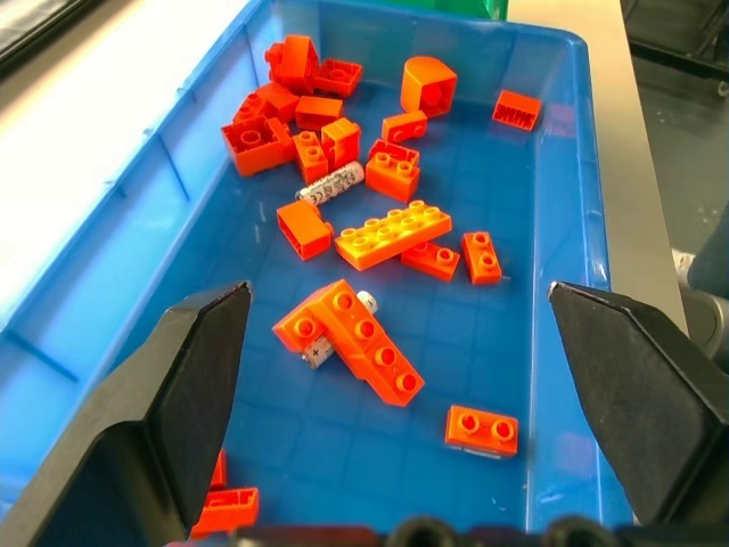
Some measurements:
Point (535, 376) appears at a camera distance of 20.9 cm.
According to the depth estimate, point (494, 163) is 29.2 cm from the camera.
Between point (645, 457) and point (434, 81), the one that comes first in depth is point (645, 457).
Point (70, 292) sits 17.7 cm from the camera.
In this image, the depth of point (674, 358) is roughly 6.5 cm.
